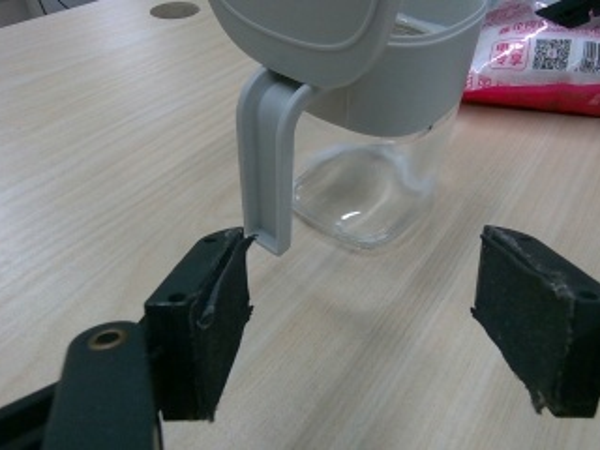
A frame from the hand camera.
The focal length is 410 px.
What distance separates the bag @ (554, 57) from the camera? 25.9 cm.
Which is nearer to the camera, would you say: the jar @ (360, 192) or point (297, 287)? Point (297, 287).
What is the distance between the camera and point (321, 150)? 25.9 cm.
